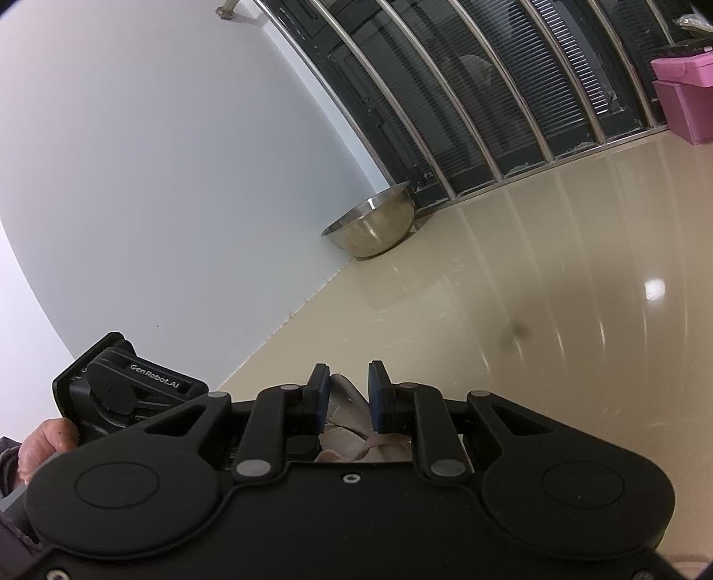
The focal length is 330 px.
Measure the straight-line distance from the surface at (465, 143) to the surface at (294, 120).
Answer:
423 mm
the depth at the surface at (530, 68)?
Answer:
457 mm
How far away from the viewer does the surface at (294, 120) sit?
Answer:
751 mm
